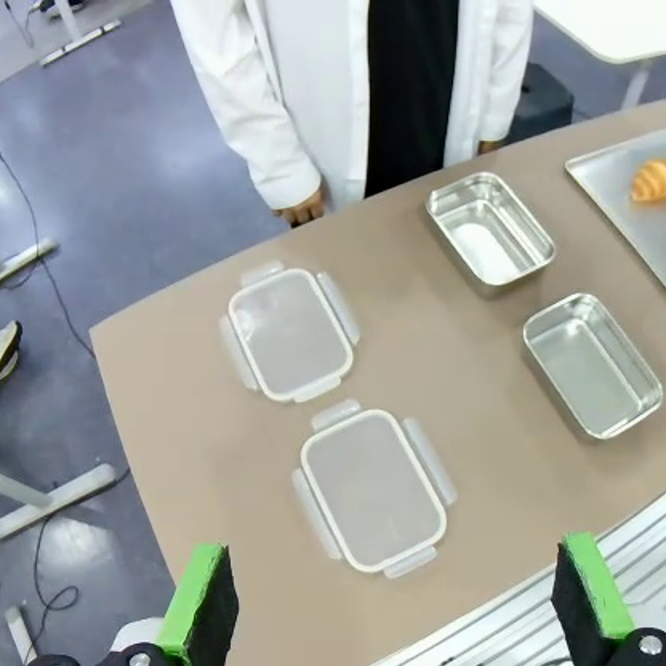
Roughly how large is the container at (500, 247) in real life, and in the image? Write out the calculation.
Real span ≈ 17.9 cm
Edges: (450, 184), (524, 277)
Span in the image = √((524 - 450)² + (277 - 184)²) = 119 px
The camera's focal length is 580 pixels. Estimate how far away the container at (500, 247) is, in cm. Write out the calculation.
Distance = focal length × real span / span in the image = 580 × 17.9 / 119 = 87.2 cm
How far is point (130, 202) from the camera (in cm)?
201.0
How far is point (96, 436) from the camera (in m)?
1.660
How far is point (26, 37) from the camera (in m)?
2.632
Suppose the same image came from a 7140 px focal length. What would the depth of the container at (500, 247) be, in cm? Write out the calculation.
Distance = focal length × real span / span in the image = 7140 × 17.9 / 119 = 1074.0 cm
